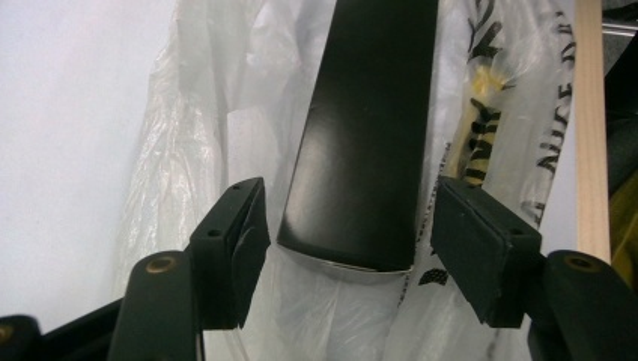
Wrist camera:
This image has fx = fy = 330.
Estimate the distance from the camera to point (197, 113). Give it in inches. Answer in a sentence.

That's 8.0 inches.

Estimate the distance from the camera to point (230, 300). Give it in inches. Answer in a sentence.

That's 2.9 inches.

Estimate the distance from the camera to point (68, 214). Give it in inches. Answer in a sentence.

That's 7.2 inches.

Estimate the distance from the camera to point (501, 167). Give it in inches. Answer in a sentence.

That's 5.7 inches.

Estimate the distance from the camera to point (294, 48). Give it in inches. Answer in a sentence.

That's 8.6 inches.

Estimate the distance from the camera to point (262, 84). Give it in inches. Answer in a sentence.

That's 8.2 inches.

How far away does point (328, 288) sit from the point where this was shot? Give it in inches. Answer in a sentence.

Point (328, 288) sits about 6.3 inches away.

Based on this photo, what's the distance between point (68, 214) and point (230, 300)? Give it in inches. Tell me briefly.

~6.5 inches

